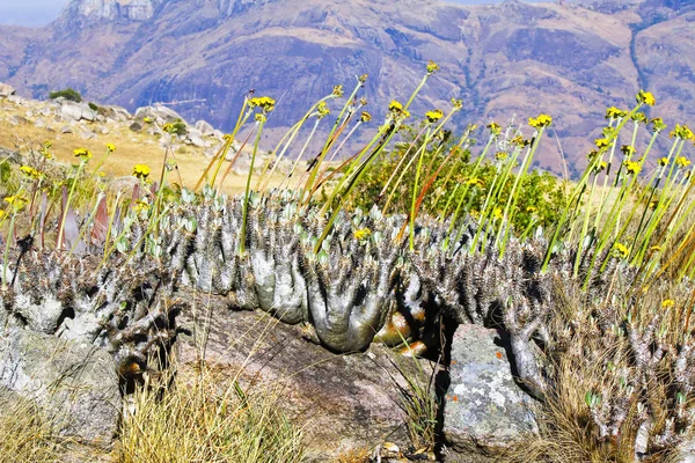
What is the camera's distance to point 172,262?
12.8 ft

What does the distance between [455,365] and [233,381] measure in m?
1.26

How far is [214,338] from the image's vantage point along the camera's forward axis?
358 cm

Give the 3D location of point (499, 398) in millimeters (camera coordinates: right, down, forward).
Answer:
(828, 909, 3439)

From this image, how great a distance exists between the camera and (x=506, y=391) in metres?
3.46

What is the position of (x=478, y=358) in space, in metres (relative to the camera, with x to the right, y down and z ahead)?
(0.75, 0.72, 3.61)

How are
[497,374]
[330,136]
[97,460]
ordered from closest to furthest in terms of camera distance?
[97,460], [497,374], [330,136]

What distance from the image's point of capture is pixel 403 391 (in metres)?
3.76

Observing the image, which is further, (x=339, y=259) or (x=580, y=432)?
(x=339, y=259)

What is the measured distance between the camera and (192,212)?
171 inches

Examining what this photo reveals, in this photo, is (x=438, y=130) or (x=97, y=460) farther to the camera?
(x=438, y=130)

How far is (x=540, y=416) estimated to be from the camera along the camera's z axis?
329 cm

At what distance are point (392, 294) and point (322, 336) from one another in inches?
20.4

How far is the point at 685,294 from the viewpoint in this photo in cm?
389

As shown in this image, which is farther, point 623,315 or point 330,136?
point 330,136

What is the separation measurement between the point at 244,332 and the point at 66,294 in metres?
1.01

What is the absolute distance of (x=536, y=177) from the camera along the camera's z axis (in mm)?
7414

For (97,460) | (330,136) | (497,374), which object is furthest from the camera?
(330,136)

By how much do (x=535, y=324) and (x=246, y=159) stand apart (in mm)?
24805

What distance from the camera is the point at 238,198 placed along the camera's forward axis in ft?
14.7

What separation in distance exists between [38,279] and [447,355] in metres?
2.42

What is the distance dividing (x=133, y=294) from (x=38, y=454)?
3.22ft

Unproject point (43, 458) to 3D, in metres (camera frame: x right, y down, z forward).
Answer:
(-1.32, 0.99, 2.76)
